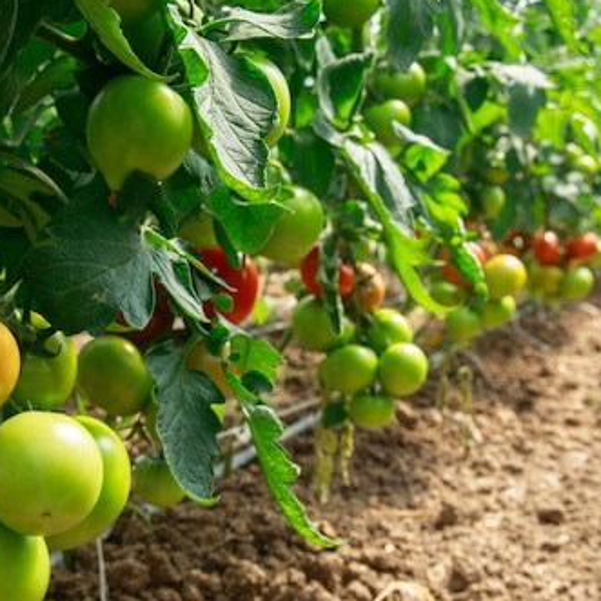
How much distance separates the camera from the red tomato at (235, 284)? Answer in inches. Reply in plain English. Roughly 36 inches from the viewpoint.
Which one is closer to the lens, the green leaf at (231, 113) or the surface at (373, 334), in this image? Reply in plain English. The closer one is the green leaf at (231, 113).
The surface at (48, 280) — depth? Answer in inches. Reply in plain English. About 25 inches from the camera.
How far away does the surface at (472, 93) sit from the point where this was shot? Answer in inches. Reply in plain English. It's roughly 48 inches from the lens.
Could you estimate how far the surface at (220, 596) is from the camera? Answer in inches. Reply in plain English. The surface at (220, 596) sits about 48 inches away.
How far do you reckon the green leaf at (231, 113) is from the red tomato at (235, 284)? Answer in inches. Reply in plain English. My estimate is 12 inches.
Report the point-to-point distance between the surface at (373, 334) and the surface at (48, 280). Answer in inches. Reply in plain English. About 25 inches apart.
